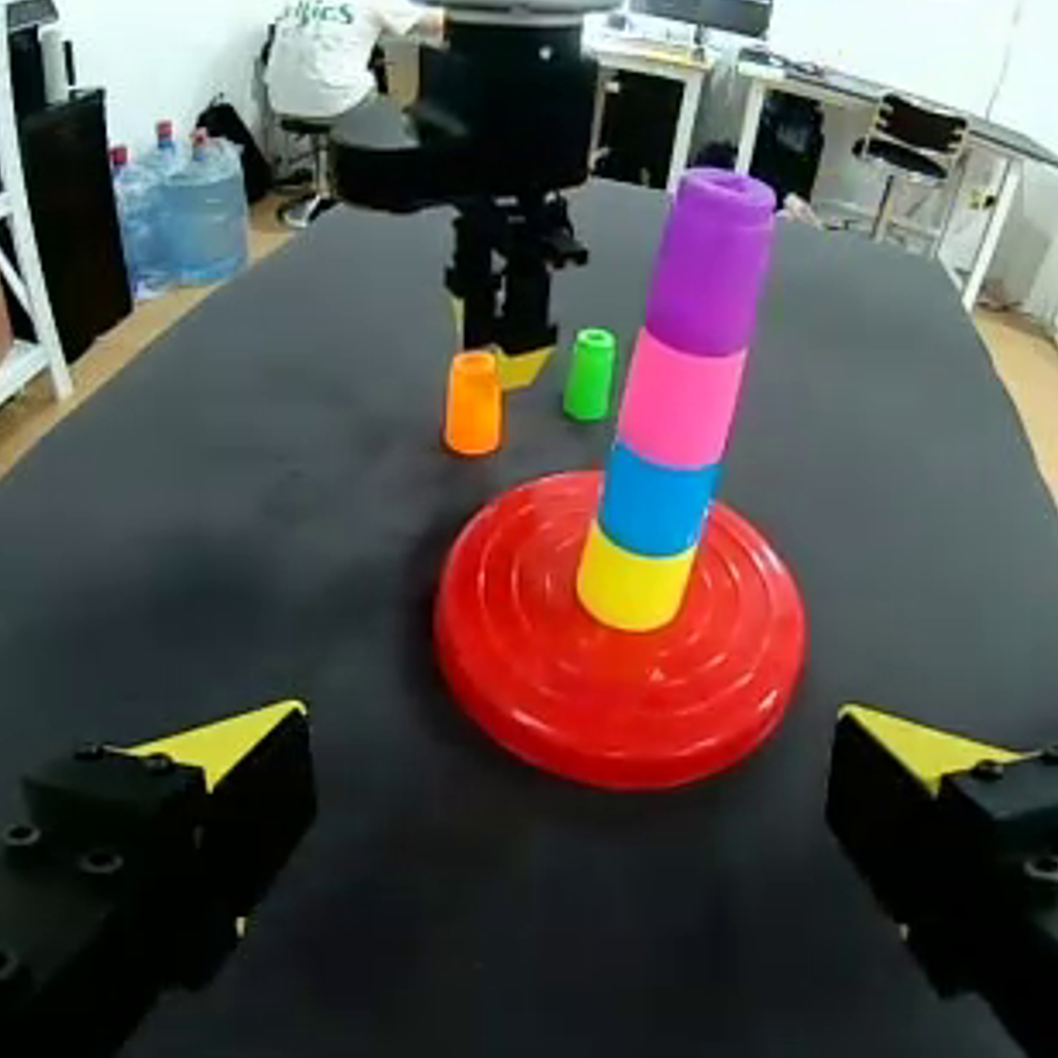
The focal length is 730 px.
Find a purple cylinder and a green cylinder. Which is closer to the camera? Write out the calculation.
Purple cylinder: pixel (716, 245), depth ~ 20.9 cm
Green cylinder: pixel (592, 348), depth ~ 44.0 cm
Depths: 20.9 < 44.0
Closer: purple cylinder
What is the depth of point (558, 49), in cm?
27.1
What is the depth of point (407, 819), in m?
0.25
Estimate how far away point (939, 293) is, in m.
0.75
